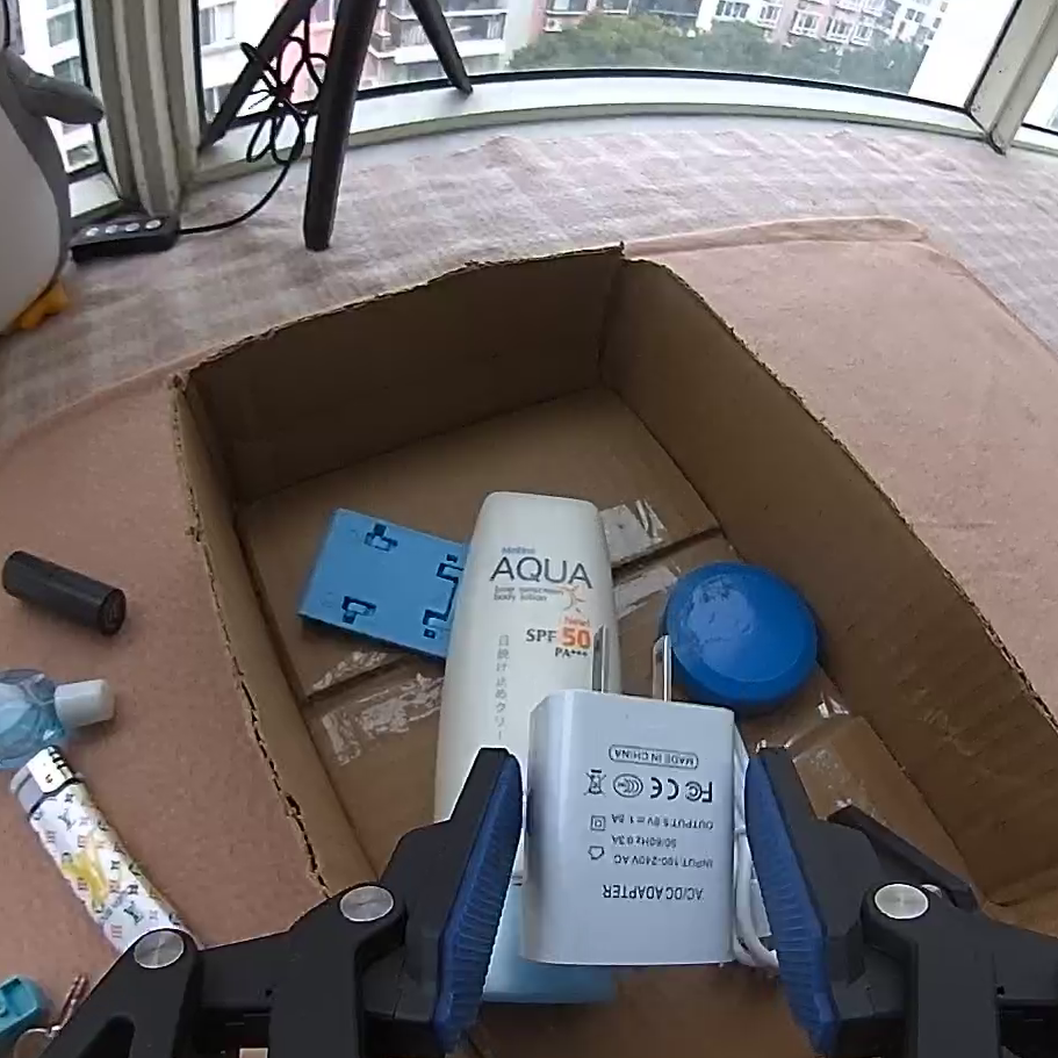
> Suppose the white AC adapter leans over sideways onto the lighter. Which side of the white AC adapter should be propped, right or left, camera's view?
left
> If you flipped this picture across its vertical axis, on which side of the lighter would the white AC adapter be: left or right?
left
